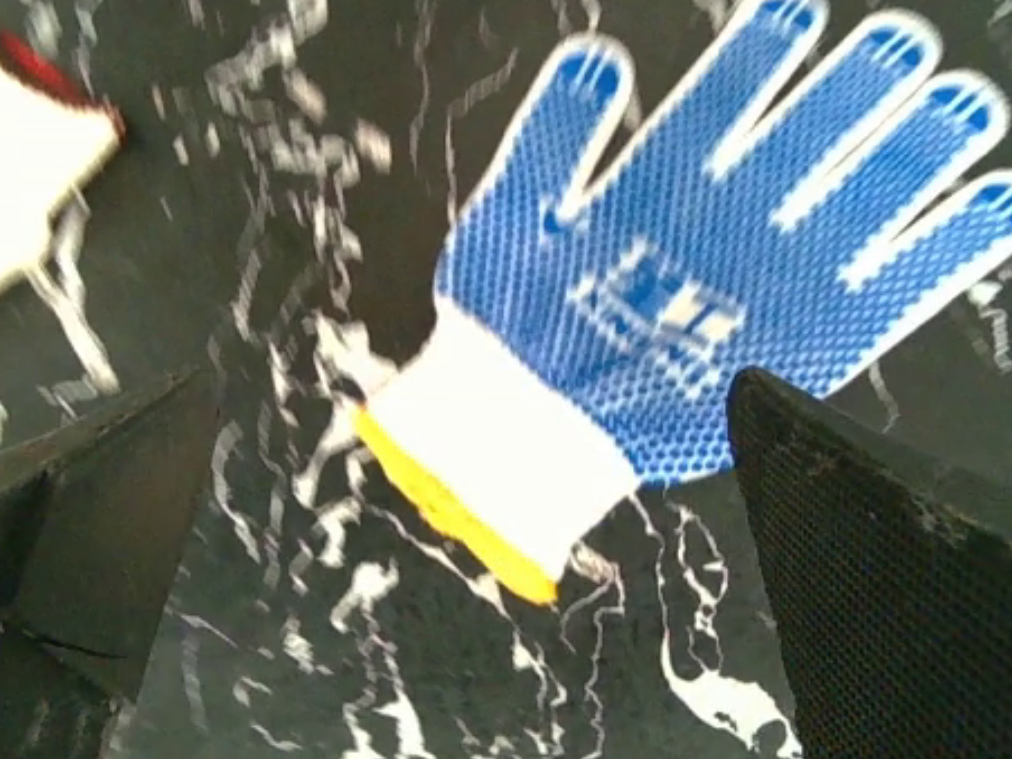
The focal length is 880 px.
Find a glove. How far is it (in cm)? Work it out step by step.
Pixel: (782, 238)
Edges: (381, 463), (935, 34)
Span in the image = √((935 − 381)² + (463 − 34)²) = 701 px
Real span ≈ 23.0 cm
Depth = focal length × real span ÷ span in the image = 880 × 23.0 ÷ 701 = 28.9 cm
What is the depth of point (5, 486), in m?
0.090
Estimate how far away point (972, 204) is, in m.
0.270
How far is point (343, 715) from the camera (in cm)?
24.1
